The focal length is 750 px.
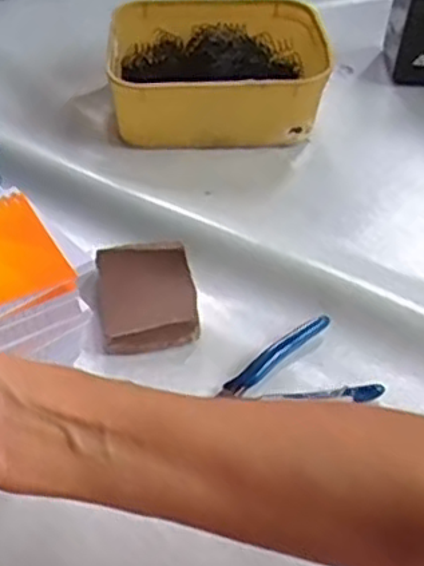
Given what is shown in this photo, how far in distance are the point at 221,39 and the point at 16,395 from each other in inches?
21.64

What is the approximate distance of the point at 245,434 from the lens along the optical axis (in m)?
0.30

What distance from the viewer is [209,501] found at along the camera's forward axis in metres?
0.30

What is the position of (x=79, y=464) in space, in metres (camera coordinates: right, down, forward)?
(-0.052, 0.071, 0.289)

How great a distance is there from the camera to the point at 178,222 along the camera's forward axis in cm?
58.9

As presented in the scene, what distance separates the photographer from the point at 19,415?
28.3 centimetres

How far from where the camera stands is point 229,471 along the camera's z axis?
297mm

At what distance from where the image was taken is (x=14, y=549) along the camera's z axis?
1.303ft

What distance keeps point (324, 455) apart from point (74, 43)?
32.16 inches

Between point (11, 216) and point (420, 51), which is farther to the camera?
point (420, 51)

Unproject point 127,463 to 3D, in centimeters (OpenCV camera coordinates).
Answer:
(-3.3, 7.1, 29.3)

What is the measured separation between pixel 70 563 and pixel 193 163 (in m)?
0.37

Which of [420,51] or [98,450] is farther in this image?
[420,51]

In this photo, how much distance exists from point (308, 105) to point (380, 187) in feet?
0.31

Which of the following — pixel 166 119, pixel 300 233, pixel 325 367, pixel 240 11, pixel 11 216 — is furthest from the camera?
pixel 240 11

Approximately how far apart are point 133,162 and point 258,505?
15.89 inches

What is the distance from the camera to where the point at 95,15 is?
0.99 meters

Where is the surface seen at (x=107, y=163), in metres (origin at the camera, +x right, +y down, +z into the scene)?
(-0.090, -0.102, 0.642)

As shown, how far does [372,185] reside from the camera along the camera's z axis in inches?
26.34

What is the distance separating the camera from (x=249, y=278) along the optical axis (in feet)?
1.84

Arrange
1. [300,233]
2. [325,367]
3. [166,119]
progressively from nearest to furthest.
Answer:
[325,367], [300,233], [166,119]

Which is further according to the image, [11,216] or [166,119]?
[166,119]

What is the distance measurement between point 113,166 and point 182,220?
0.09 metres
